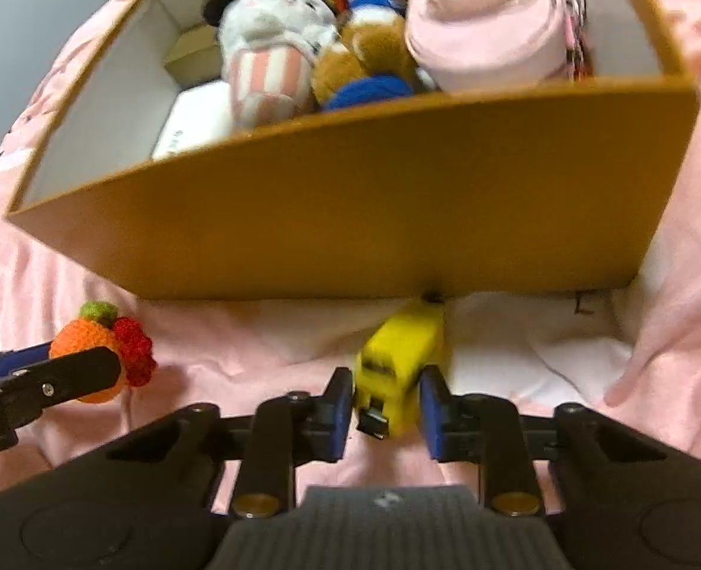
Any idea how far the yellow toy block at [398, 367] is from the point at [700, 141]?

~15.7 cm.

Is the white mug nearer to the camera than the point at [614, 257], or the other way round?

I don't see a white mug.

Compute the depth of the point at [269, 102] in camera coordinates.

~24.0 cm.

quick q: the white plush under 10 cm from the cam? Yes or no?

No.

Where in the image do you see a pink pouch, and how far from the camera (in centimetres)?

[485, 27], 19.3 cm

